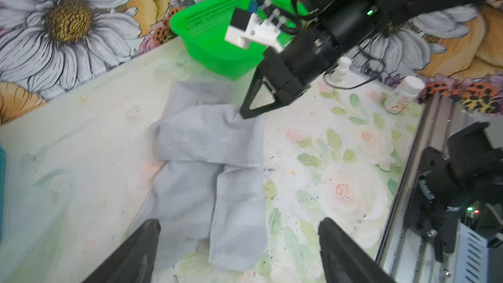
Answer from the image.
Which direction, left or right, aligns the end effector with the cloth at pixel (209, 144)? Format: JSON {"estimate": "left"}
Along the gripper's forward direction, how far do the fingertips have left to the cloth? (in centimeters) Format: JSON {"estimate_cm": 23.5}
